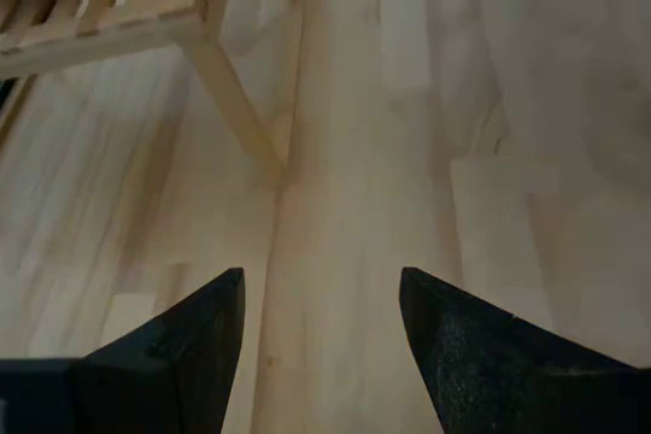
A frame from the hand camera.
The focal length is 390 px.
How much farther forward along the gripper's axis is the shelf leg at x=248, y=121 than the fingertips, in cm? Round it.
18 cm
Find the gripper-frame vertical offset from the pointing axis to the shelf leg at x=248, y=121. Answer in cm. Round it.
up 3 cm
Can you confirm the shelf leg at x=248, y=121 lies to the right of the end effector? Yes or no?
no
